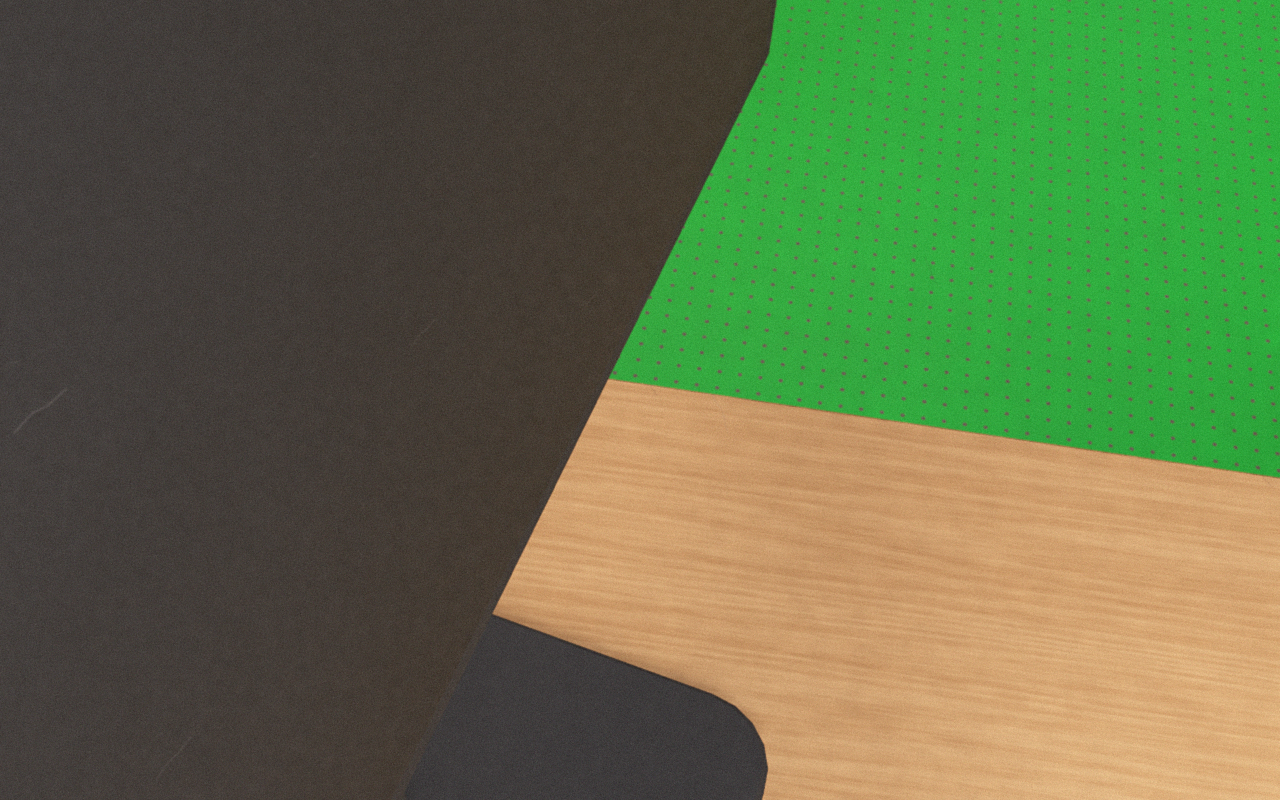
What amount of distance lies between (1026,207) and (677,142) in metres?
1.241

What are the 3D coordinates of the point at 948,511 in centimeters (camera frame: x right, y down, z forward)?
(10.7, 3.9, 61.0)

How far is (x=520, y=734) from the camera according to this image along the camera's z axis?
0.541m

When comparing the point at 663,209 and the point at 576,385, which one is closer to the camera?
the point at 576,385

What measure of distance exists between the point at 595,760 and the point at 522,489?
119 millimetres

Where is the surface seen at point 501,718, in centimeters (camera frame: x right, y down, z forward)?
(-4.3, 9.9, 54.4)

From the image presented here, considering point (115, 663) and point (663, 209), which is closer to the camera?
point (115, 663)

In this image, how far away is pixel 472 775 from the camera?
53.2cm

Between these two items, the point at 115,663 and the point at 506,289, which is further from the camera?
the point at 506,289

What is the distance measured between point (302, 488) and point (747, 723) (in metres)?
0.279

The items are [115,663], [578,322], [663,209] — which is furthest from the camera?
[663,209]

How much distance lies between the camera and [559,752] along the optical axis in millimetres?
538

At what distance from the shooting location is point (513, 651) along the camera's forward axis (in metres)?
0.558

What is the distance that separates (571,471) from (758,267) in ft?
3.388

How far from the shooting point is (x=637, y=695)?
1.808 ft

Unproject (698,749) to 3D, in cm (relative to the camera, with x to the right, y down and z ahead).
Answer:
(1.8, 10.8, 54.1)

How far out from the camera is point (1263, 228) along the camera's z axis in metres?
1.687

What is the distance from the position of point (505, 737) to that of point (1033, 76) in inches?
55.21

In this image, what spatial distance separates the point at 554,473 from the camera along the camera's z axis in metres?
0.492

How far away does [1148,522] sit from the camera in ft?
2.007

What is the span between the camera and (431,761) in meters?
0.534

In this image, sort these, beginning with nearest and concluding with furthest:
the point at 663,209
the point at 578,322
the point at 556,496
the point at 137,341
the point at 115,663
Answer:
the point at 137,341, the point at 115,663, the point at 578,322, the point at 663,209, the point at 556,496

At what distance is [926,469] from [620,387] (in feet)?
0.371
